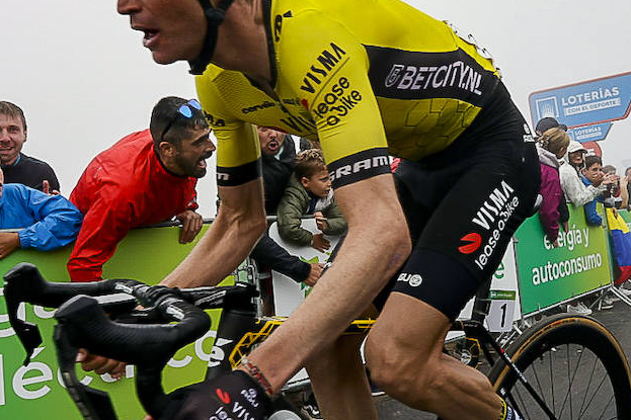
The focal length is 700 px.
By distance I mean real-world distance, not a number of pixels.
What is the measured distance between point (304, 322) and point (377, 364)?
0.50 m

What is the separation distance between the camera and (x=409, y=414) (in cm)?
470

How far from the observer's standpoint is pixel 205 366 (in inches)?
186

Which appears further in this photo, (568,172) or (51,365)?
(568,172)

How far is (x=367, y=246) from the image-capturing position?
5.05 ft

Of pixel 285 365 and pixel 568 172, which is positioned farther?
pixel 568 172

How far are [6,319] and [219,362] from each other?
9.25 feet

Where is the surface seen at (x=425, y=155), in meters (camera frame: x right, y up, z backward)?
(0.38, 0.19, -2.36)

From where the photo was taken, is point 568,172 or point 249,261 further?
point 568,172

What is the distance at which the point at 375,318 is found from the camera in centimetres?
212

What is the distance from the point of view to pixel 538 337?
7.70 feet

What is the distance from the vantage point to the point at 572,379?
8.00 feet

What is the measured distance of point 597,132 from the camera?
20.8 metres

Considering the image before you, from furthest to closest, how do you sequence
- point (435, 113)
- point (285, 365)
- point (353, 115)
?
1. point (435, 113)
2. point (353, 115)
3. point (285, 365)

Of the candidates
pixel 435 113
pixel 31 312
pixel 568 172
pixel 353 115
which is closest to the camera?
pixel 353 115

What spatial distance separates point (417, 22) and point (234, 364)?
3.76 ft

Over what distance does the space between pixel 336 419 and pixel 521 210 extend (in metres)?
0.91

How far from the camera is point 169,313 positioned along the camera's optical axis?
1.45m

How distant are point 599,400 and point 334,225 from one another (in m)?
3.30

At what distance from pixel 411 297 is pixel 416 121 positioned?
548 mm

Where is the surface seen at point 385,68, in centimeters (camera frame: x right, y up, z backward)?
(21, 41, -201)

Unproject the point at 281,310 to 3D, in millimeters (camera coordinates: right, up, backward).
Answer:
(-230, -744, -5381)

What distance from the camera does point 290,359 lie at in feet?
4.72
